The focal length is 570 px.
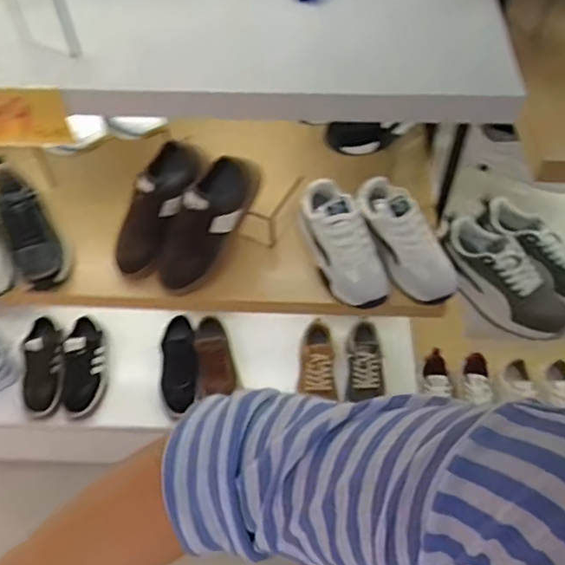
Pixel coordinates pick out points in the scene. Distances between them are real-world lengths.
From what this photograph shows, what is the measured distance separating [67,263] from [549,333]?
2.848ft

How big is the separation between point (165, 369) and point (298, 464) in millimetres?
1114

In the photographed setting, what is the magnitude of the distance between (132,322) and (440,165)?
811 millimetres

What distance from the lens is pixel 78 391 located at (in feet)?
4.413

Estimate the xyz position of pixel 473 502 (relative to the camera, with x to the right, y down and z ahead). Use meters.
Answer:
(0.074, 0.085, 0.216)

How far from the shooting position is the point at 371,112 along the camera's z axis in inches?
38.31

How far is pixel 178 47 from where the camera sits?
0.887m

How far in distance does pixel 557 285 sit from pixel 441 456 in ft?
2.915

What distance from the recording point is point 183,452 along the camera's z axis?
341mm

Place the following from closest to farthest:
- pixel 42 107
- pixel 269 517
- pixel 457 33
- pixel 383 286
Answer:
pixel 269 517
pixel 42 107
pixel 457 33
pixel 383 286

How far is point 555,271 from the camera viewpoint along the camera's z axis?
3.295 feet

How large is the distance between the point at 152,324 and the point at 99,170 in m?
0.433

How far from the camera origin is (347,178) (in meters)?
1.076

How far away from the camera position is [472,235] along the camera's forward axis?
3.543 feet

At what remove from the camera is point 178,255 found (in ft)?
3.216

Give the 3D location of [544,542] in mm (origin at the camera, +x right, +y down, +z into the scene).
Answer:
(90, 90, 192)

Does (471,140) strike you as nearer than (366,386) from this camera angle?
Yes

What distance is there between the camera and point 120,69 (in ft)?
2.963

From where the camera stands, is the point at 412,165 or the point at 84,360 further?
the point at 84,360

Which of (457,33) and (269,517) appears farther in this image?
(457,33)

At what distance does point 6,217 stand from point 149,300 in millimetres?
283

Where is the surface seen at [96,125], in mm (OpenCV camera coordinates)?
(-325, -275, 1005)

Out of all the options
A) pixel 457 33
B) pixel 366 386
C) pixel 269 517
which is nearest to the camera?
pixel 269 517
